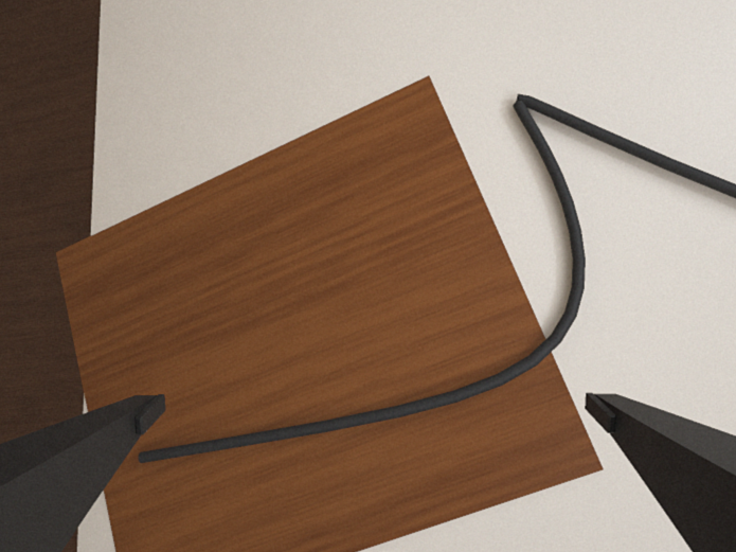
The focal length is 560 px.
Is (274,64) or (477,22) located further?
(274,64)

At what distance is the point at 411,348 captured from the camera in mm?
321

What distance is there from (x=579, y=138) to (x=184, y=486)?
310mm

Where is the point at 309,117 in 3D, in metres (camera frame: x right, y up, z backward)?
(-0.038, 0.104, -0.370)

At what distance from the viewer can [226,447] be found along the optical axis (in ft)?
1.092

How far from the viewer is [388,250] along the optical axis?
336 mm

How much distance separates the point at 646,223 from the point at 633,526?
0.155 metres

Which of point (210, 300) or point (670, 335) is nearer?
point (670, 335)

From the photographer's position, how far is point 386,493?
309mm

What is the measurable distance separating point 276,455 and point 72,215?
1089 millimetres

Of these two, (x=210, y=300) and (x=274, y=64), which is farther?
(x=274, y=64)

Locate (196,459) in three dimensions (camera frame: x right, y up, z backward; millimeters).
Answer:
(-104, -111, -342)

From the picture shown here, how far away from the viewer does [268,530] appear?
322mm

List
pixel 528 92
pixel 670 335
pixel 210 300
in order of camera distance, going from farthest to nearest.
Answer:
pixel 210 300
pixel 528 92
pixel 670 335

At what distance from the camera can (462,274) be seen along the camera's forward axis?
0.322 m

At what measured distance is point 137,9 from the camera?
427mm

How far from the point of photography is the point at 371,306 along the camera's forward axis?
33.2cm

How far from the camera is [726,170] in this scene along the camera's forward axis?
298 millimetres

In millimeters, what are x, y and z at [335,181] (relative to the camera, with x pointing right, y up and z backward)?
(-21, 59, -354)

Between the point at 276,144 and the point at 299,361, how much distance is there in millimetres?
143

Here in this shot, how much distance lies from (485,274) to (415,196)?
6.4cm

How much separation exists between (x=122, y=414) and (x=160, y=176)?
0.976ft

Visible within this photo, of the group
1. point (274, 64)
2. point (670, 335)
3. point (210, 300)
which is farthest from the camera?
point (274, 64)
